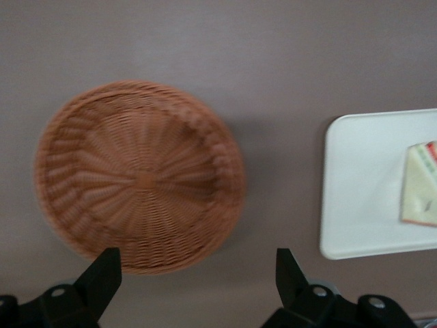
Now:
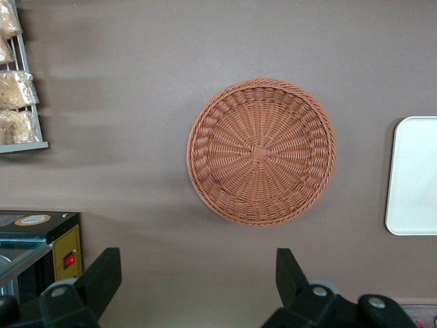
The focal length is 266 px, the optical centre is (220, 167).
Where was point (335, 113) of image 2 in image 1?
[246, 117]
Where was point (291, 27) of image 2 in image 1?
out of view
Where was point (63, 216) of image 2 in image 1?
out of view
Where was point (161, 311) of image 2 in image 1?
out of view
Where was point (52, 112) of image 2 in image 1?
out of view
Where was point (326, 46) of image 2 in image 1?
[223, 22]
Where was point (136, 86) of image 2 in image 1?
out of view
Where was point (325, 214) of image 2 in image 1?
[246, 242]
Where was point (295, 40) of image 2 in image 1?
[177, 16]
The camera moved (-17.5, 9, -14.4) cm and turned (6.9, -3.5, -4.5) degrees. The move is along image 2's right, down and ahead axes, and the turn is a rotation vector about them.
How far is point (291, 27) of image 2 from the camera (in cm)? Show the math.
Match in image 1: out of view, so can't triangulate
Depth ≈ 53.2 cm
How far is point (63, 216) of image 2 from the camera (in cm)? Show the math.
Match in image 1: out of view, so can't triangulate
Depth ≈ 56.5 cm
